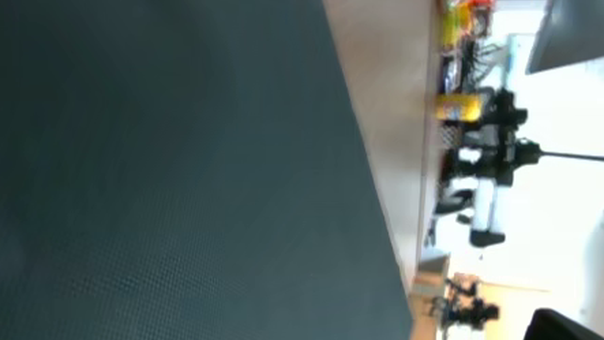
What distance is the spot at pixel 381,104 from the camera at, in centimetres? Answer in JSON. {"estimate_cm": 48.0}
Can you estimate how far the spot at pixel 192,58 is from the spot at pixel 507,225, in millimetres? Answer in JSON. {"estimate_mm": 1482}
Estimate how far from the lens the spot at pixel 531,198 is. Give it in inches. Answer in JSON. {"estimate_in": 134.4}
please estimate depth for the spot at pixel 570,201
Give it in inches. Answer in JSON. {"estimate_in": 130.0}
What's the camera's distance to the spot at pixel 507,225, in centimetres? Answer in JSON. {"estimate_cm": 144.0}
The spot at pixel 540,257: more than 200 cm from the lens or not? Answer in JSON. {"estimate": true}
